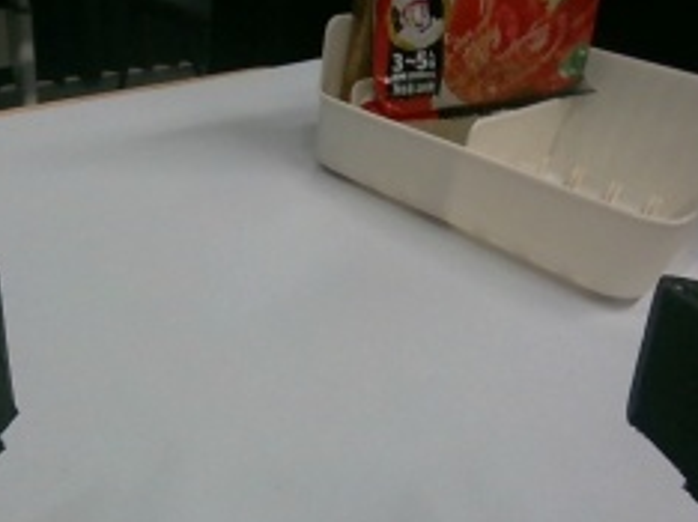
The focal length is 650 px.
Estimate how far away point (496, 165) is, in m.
0.330
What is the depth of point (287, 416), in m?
0.236
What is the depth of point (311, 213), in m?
0.375
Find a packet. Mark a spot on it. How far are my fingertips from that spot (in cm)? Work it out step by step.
Where the fingertips would meet: at (315, 318), depth: about 11.4 cm
Packet: at (484, 7), depth: about 36.4 cm
Forward = object depth - fingertip depth = 36.4 - 11.4 = 25.0 cm
Right of the fingertips: about 11.7 cm
Down from the fingertips: about -15.9 cm
Distance = sqrt(forward^2 + right^2 + down^2) = sqrt(25.0^2 + 11.7^2 + (-15.9)^2) = 31.9 cm
